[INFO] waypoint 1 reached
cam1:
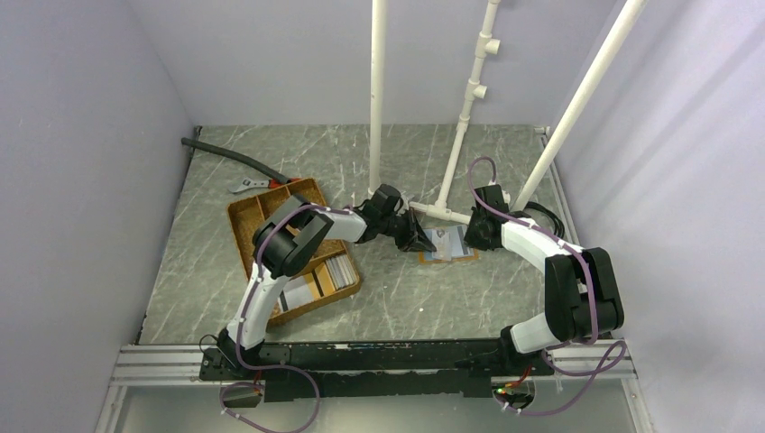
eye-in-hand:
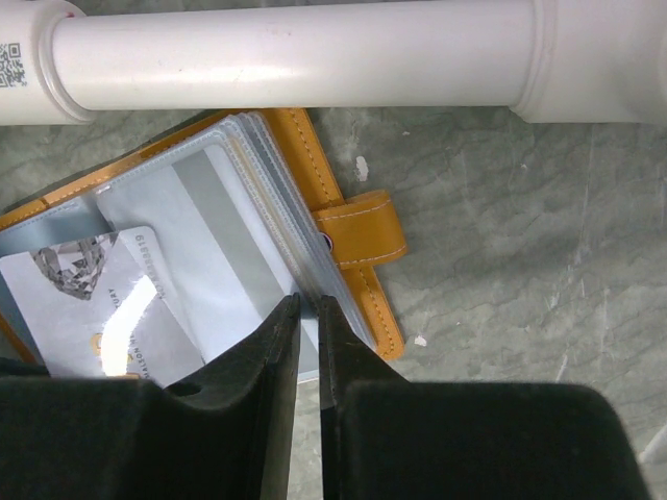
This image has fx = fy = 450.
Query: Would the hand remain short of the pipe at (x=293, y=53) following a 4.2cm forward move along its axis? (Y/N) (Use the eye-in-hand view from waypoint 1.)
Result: N
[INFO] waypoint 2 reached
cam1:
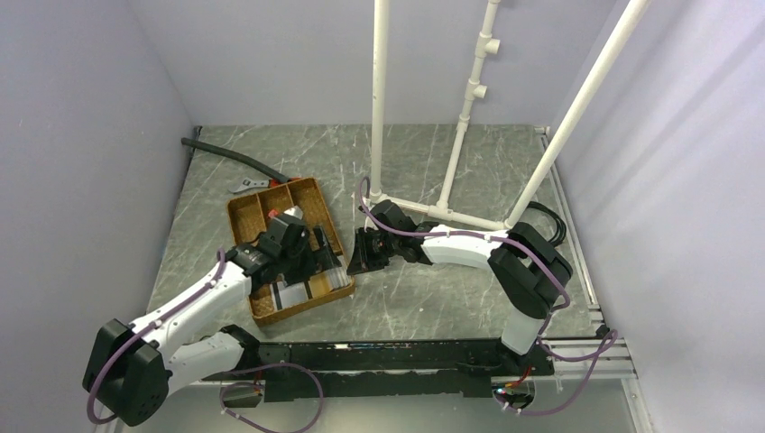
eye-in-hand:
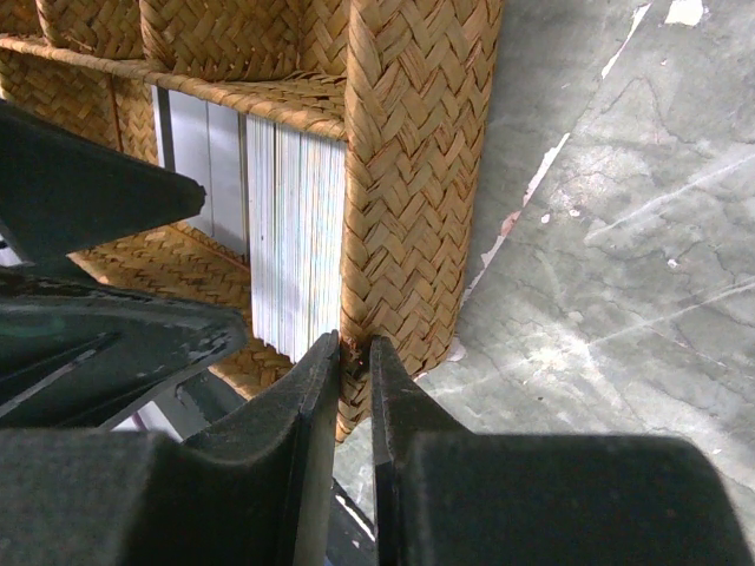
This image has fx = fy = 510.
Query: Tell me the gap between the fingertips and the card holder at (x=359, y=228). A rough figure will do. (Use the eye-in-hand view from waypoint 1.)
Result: ~3cm
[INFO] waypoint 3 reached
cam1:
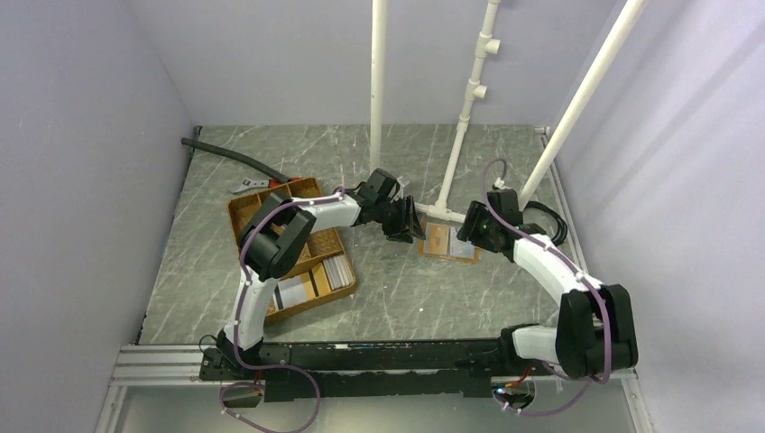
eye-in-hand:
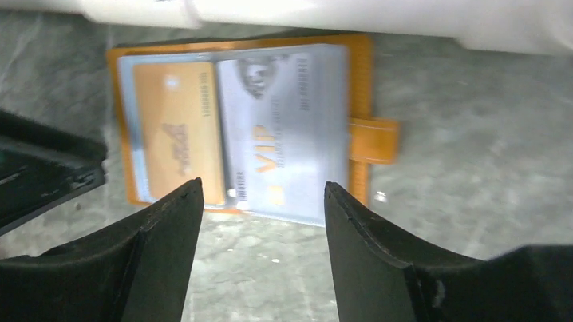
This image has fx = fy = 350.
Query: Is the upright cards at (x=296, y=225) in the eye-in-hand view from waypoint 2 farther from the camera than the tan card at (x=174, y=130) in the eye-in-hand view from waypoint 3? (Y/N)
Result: N
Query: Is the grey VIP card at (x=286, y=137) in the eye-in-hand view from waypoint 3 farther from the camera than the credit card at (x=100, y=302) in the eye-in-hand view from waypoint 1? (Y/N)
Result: Y
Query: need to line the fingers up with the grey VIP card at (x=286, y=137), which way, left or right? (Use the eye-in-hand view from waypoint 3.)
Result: right
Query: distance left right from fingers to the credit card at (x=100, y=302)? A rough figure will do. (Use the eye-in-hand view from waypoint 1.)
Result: left 7cm
